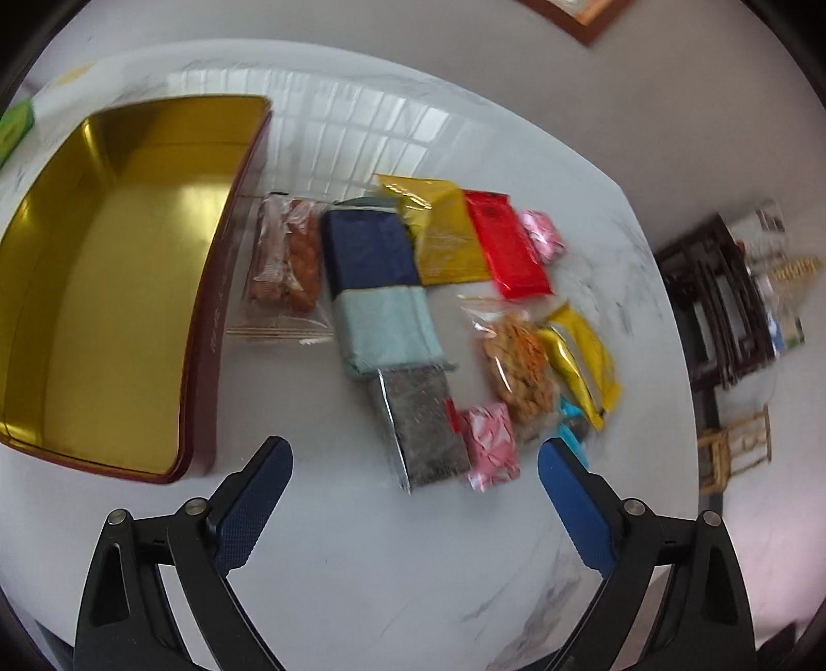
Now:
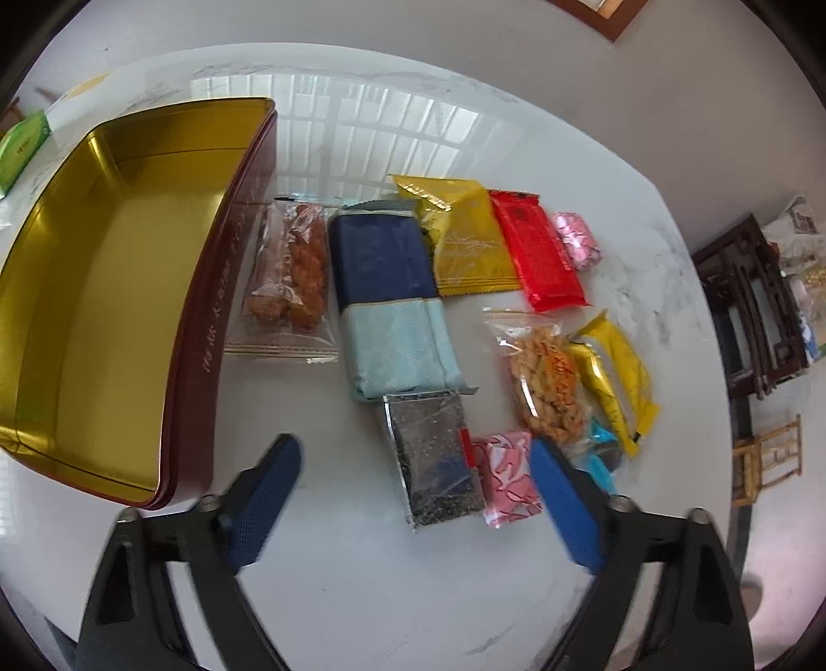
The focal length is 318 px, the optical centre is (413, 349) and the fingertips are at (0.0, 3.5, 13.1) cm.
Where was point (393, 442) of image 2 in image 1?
[387, 411]
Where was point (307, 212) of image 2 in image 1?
[302, 207]
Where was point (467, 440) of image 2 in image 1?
[453, 410]
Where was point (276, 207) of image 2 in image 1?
[273, 200]
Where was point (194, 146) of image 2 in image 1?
[187, 140]
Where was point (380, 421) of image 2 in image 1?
[373, 395]
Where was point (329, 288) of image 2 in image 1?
[322, 276]
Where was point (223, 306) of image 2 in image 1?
[225, 291]
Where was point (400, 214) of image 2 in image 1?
[385, 210]
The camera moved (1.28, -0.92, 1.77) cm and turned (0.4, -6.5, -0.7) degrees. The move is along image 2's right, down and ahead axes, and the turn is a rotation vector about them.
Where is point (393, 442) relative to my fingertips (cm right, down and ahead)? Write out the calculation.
Same point in image 1: (387, 411)
Lens distortion: small
Corrected for the turn = (387, 411) rotated by (-0.4, 6.5, 0.7) degrees = (422, 413)
Disparity in x = 422 - 393 = 29 px
Pixels from centre = 422 - 413 = 9 px
Depth = (focal length * move right - pixels from centre * move ahead) / disparity = (318 * 1.28 - 9 * 1.77) / 29 = (407.04 - 15.93) / 29 = 391.11 / 29 = 13.5 cm
Right of the camera: about -0.9 cm
Down from the camera: about 4.1 cm
From the fingertips = (right, down, depth) - fingertips = (-0.9, 4.1, 13.5) - (0.0, 3.5, 13.1) = (-0.9, 0.6, 0.4) cm
Is that point where the fingertips would close? yes
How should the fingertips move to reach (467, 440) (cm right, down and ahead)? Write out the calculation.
Same point in image 1: (453, 410)
Lens distortion: too large to triangulate
Depth by eye: about 13.7 cm
Right of the camera: about 2.4 cm
Down from the camera: about 4.1 cm
From the fingertips = (right, down, depth) - fingertips = (2.4, 4.1, 13.7) - (0.0, 3.5, 13.1) = (2.4, 0.6, 0.6) cm
Is that point where the fingertips would close? maybe
